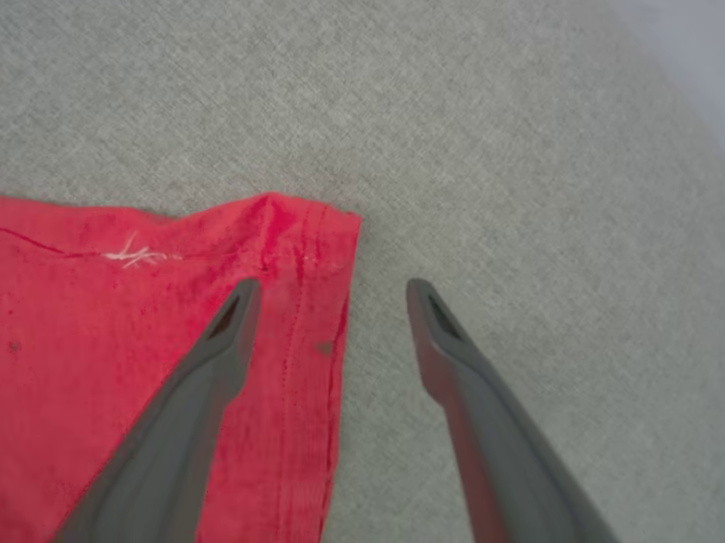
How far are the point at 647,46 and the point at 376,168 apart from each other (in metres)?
0.17

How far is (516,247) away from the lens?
168 millimetres

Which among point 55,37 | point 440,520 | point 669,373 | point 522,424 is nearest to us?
point 522,424

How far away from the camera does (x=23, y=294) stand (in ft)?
0.39

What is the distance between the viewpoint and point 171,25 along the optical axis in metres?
0.13

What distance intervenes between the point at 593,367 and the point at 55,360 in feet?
0.75

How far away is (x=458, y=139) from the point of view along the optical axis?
0.524 feet

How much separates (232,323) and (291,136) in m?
0.08

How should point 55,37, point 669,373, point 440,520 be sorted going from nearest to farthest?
1. point 55,37
2. point 440,520
3. point 669,373

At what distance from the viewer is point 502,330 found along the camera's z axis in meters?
0.17

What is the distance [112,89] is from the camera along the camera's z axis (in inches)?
4.79

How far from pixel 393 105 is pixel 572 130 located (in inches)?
3.50

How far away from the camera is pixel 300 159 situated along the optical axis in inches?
5.53

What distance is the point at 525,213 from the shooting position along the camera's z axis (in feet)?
0.56

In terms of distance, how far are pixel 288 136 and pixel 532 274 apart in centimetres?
12.1

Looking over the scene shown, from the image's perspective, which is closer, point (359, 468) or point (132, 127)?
point (132, 127)

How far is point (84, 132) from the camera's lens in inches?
4.72

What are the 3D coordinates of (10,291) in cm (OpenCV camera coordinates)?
(-12.6, 0.7, 11.8)

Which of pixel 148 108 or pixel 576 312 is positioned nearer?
pixel 148 108

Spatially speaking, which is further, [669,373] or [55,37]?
[669,373]

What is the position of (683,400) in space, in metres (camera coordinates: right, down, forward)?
(0.167, 0.068, 0.201)

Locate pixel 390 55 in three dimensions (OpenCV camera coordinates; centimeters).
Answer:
(1.1, -8.9, 15.1)

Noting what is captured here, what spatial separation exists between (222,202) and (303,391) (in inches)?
3.14
